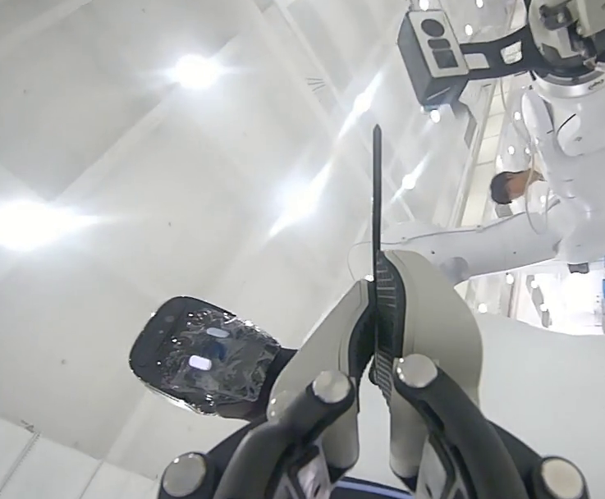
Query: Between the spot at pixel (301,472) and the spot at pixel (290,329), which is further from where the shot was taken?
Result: spot at pixel (290,329)
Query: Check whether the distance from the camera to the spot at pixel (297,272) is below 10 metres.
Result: Yes.
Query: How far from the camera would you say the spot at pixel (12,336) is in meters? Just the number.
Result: 3.27
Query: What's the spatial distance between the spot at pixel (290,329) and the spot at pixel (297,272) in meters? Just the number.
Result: 0.63
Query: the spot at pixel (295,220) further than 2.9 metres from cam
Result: Yes.
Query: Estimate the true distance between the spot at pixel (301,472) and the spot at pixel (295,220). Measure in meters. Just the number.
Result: 4.34
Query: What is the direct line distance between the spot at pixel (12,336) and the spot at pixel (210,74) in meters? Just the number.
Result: 2.81
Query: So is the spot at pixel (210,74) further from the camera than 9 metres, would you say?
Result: No.
